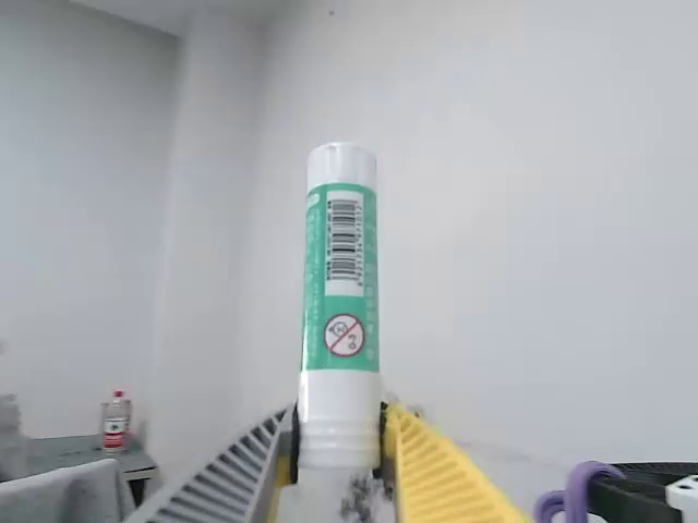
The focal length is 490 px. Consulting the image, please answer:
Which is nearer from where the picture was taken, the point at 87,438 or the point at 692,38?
the point at 692,38

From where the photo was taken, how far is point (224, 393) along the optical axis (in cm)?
145.0

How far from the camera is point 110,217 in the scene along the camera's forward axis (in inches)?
58.02

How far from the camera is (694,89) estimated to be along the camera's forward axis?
0.569 m

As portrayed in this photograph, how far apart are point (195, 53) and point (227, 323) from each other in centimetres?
79.0

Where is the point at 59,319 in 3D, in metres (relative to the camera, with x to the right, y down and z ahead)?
(-0.797, 0.180, 1.433)

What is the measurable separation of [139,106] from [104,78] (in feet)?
0.377

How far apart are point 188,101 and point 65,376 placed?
2.851ft

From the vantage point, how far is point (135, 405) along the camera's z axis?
1513 mm

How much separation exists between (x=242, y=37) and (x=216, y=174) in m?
0.430

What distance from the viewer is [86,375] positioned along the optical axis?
4.801ft

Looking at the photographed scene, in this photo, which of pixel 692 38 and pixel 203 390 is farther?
pixel 203 390

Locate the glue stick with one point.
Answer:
(341,317)

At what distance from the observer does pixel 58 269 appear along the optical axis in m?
1.426

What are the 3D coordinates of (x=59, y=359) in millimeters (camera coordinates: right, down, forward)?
(-798, 293, 1435)

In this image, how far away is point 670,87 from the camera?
0.593m

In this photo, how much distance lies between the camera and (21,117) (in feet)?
4.477
